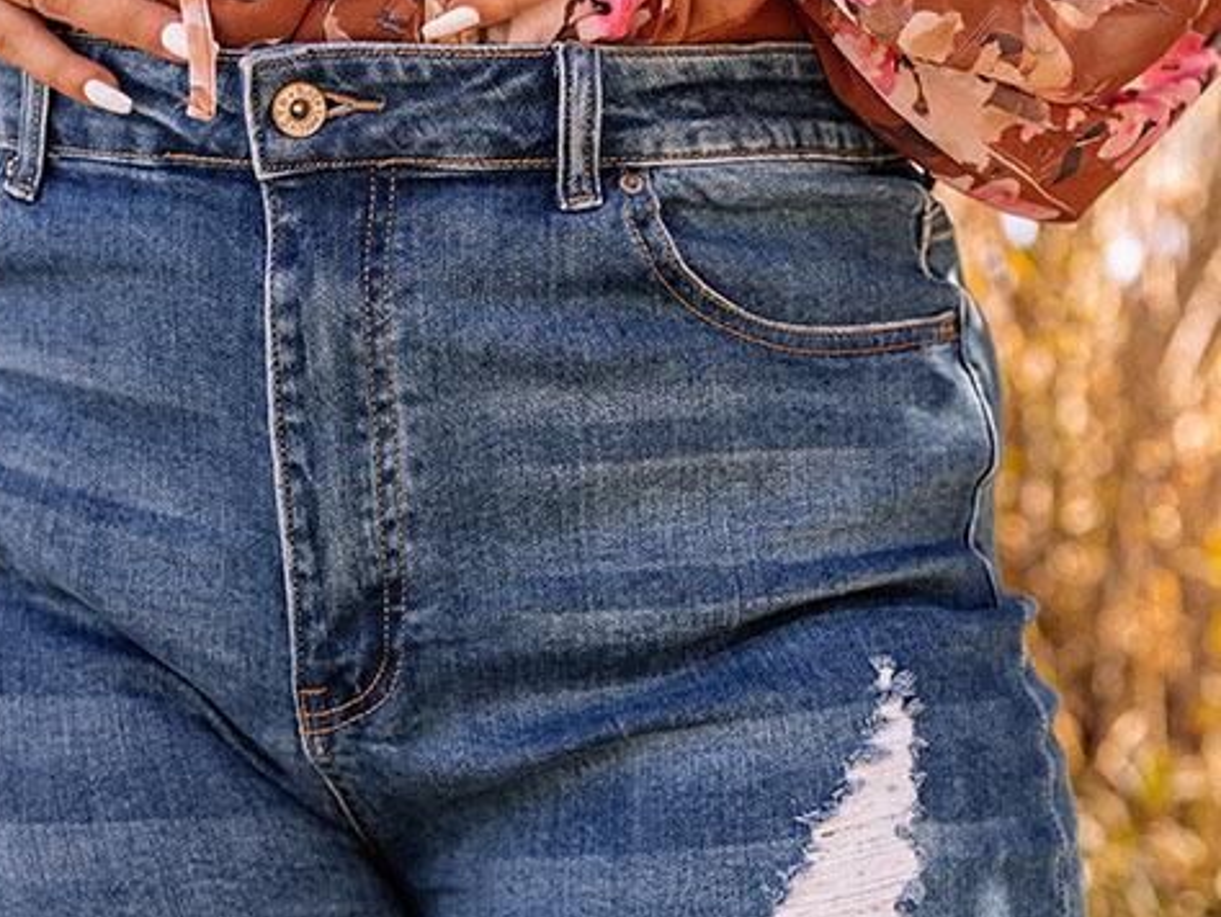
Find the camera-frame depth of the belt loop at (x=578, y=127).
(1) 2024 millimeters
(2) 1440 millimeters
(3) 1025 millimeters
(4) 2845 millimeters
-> 3
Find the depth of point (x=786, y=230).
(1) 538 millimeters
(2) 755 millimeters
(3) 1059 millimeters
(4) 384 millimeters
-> 3
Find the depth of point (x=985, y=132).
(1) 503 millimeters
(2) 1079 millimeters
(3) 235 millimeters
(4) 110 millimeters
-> 2
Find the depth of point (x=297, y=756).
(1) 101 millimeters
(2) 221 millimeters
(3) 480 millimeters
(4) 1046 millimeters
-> 4
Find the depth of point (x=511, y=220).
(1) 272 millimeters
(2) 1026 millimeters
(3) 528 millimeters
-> 2
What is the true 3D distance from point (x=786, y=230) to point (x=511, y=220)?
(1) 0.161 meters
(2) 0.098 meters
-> 2
